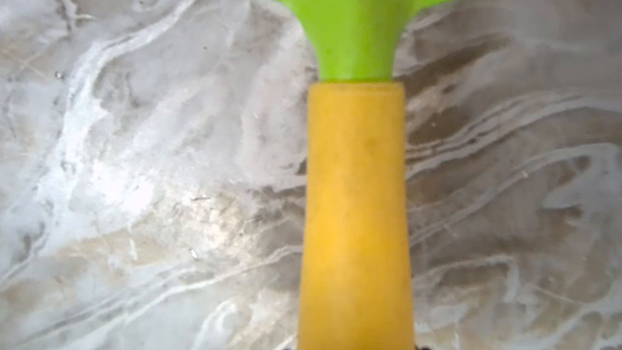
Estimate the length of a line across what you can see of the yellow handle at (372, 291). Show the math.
Physical size ~ 2.1 cm
Edges: (301, 291), (411, 291)
Size in the image = 411 - 301 = 110 px
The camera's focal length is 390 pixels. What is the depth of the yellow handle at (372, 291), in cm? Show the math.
Distance from the camera = focal length * physical size / size in the image = 390 * 2.1 / 110 = 7.4 cm
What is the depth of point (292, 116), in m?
0.126
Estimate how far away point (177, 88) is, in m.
0.122
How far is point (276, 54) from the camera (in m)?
0.123
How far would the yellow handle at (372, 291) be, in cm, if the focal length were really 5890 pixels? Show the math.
Distance from the camera = focal length * physical size / size in the image = 5890 * 2.1 / 110 = 112.4 cm
